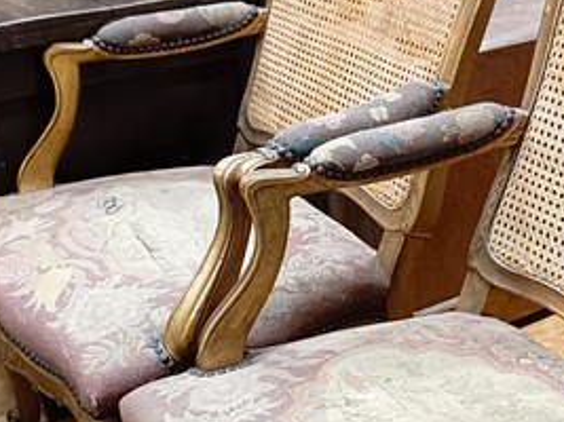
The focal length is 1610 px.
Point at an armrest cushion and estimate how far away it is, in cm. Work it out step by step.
Location: (412, 142)
Edge pixels: (311, 167), (524, 114)
Apparent size = √((524 - 311)² + (167 - 114)²) = 219 px
Real size ≈ 23.2 cm
Distance = focal length · real size / apparent size = 1610 · 23.2 / 219 = 170.6 cm
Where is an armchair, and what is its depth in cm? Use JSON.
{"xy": [189, 228], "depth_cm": 194.6}
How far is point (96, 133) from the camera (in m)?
2.230
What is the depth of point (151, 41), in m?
2.033
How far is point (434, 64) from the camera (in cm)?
187.5
